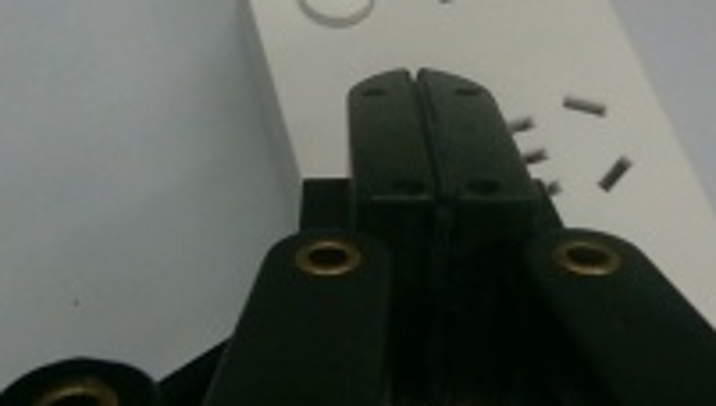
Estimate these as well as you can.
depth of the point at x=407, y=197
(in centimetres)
roughly 8.0 centimetres
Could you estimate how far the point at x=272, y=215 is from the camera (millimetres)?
roughly 162 millimetres
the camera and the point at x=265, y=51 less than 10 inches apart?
yes
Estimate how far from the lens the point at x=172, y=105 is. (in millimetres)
roughly 171 millimetres
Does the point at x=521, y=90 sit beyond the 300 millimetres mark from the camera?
no
